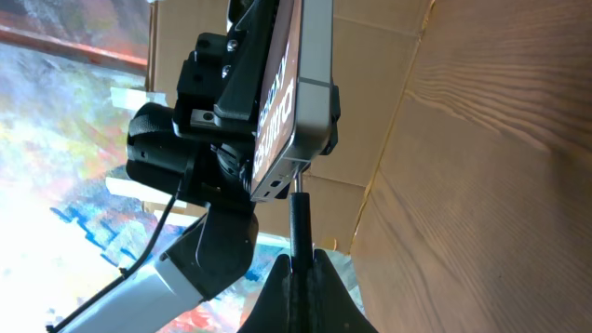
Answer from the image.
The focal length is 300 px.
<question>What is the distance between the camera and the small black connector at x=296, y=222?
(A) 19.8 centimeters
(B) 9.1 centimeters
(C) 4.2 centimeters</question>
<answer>(B) 9.1 centimeters</answer>
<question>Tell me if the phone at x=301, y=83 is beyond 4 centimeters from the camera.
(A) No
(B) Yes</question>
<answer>(B) Yes</answer>
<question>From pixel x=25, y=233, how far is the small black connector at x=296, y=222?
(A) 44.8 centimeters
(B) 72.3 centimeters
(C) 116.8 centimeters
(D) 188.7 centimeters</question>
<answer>(C) 116.8 centimeters</answer>
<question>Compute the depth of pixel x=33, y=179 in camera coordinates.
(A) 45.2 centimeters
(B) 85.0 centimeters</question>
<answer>(B) 85.0 centimeters</answer>
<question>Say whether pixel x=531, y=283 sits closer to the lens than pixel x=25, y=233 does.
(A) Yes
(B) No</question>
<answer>(A) Yes</answer>
